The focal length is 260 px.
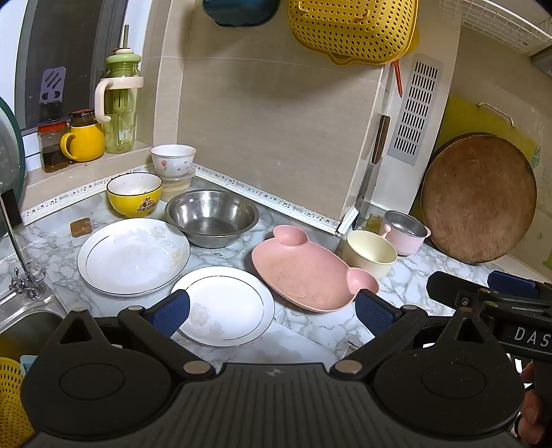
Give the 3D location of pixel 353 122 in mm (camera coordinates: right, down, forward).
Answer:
(147, -195, 427)

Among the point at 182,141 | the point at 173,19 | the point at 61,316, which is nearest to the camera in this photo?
the point at 61,316

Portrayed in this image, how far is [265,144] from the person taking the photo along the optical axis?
0.54m

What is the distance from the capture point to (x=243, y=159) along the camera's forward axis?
58.3 cm

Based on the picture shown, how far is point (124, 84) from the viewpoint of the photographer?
44.0 cm

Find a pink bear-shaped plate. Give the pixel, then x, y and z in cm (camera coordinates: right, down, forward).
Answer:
(307, 270), at (6.6, 7.9, 48.9)

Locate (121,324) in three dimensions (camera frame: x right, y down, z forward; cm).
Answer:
(-5.6, 3.5, 7.9)

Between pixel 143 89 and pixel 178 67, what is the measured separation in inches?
4.34

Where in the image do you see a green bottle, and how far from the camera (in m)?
(120, 103), 0.479 m

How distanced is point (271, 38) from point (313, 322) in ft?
1.78

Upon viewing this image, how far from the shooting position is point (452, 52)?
0.42 metres

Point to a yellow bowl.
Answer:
(135, 192)

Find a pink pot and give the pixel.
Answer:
(406, 230)

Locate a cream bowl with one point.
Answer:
[368,251]

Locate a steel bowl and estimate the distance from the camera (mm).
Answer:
[212,217], 582 mm

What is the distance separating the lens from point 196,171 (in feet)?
2.16

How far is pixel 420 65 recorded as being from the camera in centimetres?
48.8

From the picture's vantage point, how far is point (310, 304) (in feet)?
1.36

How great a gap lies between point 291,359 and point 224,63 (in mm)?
603

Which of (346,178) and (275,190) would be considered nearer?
(346,178)

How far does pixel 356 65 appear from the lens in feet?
1.24

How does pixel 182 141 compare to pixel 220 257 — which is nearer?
pixel 220 257

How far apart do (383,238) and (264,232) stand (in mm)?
269
